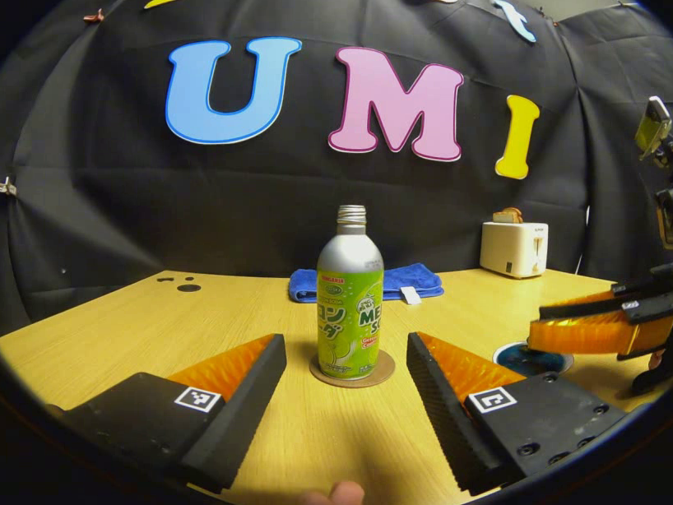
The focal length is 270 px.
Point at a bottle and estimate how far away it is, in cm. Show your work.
Position in the image: (350, 268)
Edge pixels: (317, 292), (382, 292)
Size in pixels = 382 - 317 = 65 px
Actual size ≈ 5.5 cm
Depth = focal length · actual size / size in pixels = 270 · 5.5 / 65 = 22.8 cm
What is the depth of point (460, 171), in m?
0.699
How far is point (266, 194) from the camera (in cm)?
56.4
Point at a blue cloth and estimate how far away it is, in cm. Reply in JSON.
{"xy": [415, 276], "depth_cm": 57.1}
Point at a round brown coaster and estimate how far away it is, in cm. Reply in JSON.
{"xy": [382, 371], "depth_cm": 23.1}
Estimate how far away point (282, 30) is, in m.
0.484
